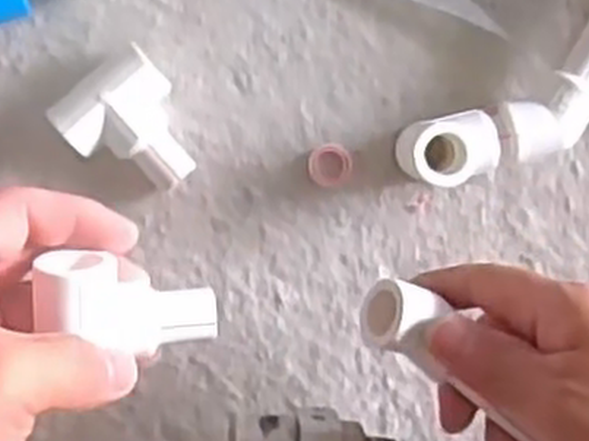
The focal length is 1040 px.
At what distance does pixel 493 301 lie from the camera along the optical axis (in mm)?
428

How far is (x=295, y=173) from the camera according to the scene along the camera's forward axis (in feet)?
1.692

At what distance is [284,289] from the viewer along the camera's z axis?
20.43 inches

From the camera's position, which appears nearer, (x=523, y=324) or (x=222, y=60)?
(x=523, y=324)

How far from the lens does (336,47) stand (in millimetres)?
516

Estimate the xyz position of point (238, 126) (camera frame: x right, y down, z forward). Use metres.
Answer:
(-0.028, -0.047, 0.515)

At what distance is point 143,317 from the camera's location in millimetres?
388

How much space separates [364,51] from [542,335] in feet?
0.593

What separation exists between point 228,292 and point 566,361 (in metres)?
0.188

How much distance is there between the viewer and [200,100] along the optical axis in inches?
20.20

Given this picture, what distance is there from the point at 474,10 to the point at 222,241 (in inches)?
6.69

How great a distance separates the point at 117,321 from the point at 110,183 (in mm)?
134

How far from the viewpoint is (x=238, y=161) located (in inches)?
20.26

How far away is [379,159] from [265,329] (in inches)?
4.00

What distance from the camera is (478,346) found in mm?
414

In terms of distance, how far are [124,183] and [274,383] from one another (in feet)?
0.403

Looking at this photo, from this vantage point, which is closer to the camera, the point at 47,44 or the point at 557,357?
the point at 557,357

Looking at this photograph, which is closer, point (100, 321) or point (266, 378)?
point (100, 321)

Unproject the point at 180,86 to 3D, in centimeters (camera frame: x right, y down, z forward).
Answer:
(-5.6, -6.6, 51.2)

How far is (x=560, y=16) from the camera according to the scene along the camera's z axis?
0.515 meters

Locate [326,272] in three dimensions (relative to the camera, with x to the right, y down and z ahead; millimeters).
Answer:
(16, 26, 519)
